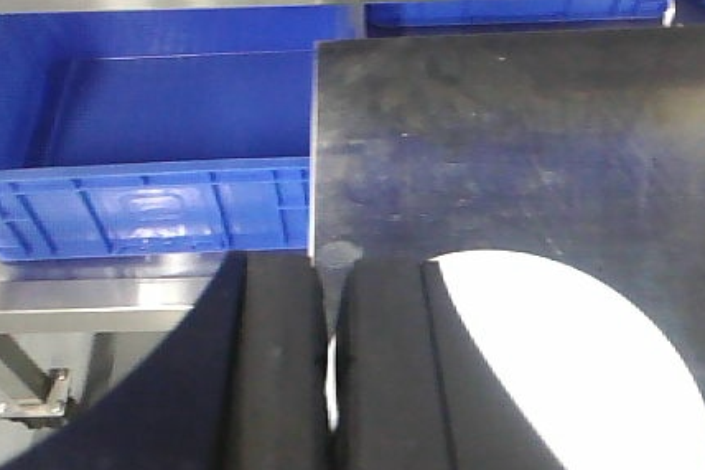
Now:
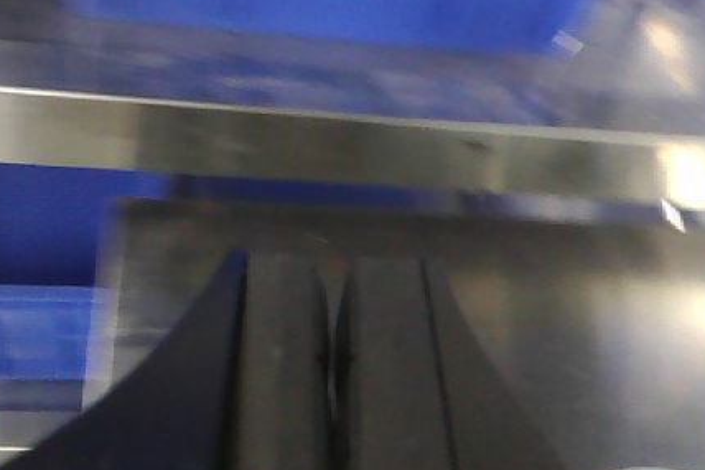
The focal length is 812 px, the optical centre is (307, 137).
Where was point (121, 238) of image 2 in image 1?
[318, 74]
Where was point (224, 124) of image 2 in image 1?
out of view
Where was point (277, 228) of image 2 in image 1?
[462, 56]
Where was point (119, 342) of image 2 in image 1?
[325, 157]
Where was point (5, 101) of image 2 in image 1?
out of view
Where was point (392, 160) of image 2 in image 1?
out of view
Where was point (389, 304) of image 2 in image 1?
on the gripper
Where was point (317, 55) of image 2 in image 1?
out of view
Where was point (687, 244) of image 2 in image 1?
out of view
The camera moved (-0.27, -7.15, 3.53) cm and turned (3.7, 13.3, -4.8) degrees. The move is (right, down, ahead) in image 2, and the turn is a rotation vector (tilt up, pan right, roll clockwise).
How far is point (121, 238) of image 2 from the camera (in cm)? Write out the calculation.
Match in image 1: (318, 74)
Lens distortion: small
With the camera's turn undone = (318, 74) rotated by (-3.7, -13.3, 4.8) degrees = (130, 119)
Parallax in y = 119 − 238 = -119 px
Pixels from centre = 119 − 137 = -18 px
Depth = (focal length × move down − pixels from centre × move ahead) ÷ parallax = (812 × (-7.15) − (-18) × 3.53) ÷ (-119) = (-5805.8 − (-63.54)) ÷ (-119) = -5742.26 ÷ (-119) = 48.3 cm
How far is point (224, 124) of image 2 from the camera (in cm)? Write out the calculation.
Match in image 1: out of view, so can't triangulate
Depth ≈ 43.9 cm
